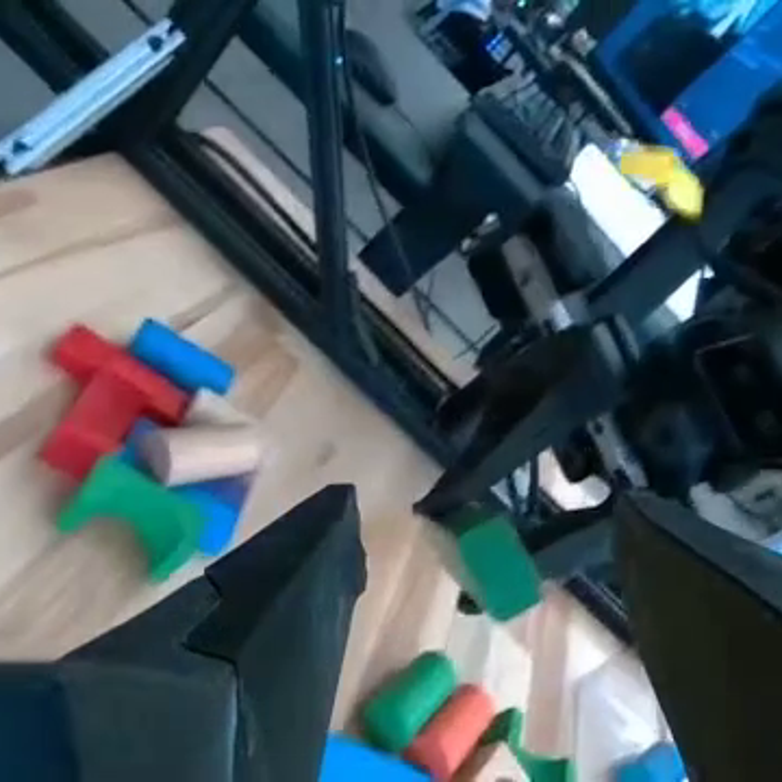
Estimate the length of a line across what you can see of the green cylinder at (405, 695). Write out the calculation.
Physical span ≈ 2.9 cm
Edges: (390, 680), (429, 719)
Apparent span = √((429 - 390)² + (719 - 680)²) = 55 px
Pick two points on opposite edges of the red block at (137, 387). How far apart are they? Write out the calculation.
Physical span ≈ 7.8 cm
Edges: (59, 339), (183, 416)
Apparent span = √((183 - 59)² + (416 - 339)²) = 146 px
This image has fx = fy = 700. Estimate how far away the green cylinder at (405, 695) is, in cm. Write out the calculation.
Depth = focal length · physical span / apparent span = 700 · 2.9 / 55 = 36.9 cm
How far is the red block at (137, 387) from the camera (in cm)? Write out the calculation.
Depth = focal length · physical span / apparent span = 700 · 7.8 / 146 = 37.4 cm
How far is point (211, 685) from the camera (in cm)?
5.8
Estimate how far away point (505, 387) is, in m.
0.258
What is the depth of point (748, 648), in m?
0.073
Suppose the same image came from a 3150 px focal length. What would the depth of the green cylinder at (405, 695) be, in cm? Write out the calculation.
Depth = focal length · physical span / apparent span = 3150 · 2.9 / 55 = 166.1 cm
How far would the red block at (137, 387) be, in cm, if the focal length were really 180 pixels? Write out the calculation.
Depth = focal length · physical span / apparent span = 180 · 7.8 / 146 = 9.6 cm
